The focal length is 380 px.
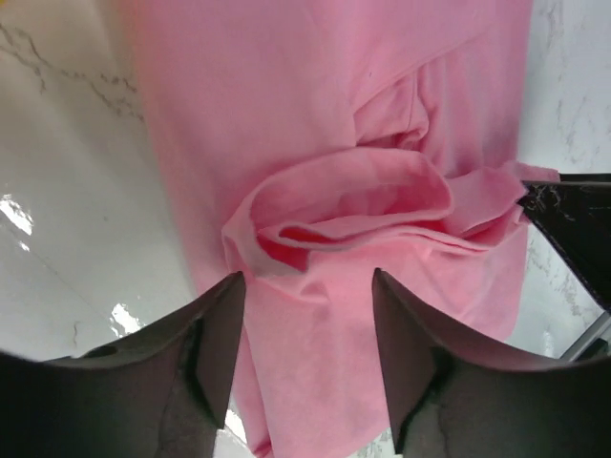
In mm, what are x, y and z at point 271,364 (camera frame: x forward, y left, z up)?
(179, 19, -64)

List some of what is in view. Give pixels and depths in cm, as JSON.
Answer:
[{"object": "pink t-shirt", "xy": [286, 95], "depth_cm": 15.2}]

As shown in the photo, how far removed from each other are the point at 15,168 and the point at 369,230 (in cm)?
14.2

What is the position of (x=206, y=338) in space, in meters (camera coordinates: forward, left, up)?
(0.091, 0.025, -0.026)

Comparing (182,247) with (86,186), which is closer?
(86,186)

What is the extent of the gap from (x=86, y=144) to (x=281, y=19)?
8.8 centimetres

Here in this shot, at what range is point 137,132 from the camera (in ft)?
0.475

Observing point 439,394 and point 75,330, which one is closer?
point 439,394

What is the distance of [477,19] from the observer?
0.636 ft

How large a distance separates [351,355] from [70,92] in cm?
17.6

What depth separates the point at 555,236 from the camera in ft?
0.662

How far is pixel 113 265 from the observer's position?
157mm

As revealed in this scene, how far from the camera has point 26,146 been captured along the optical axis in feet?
0.424

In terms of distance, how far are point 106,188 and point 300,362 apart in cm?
11.8

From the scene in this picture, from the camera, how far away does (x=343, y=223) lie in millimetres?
174

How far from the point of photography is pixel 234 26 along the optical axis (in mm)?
138

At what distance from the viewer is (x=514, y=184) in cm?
21.0

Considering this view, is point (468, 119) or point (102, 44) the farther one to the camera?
point (468, 119)
